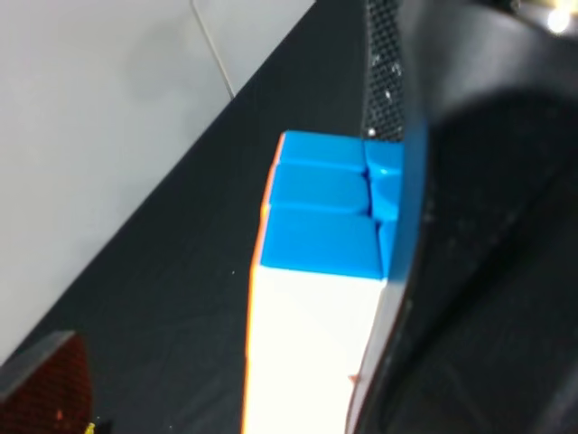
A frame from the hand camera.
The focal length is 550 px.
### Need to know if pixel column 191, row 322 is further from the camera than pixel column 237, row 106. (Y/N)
N

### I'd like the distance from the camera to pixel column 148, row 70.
47.5 cm

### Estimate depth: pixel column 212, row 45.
52.4 cm

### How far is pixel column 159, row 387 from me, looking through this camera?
40.5 cm

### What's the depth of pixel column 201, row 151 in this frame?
50.2 cm

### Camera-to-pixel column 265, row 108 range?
50.8 cm

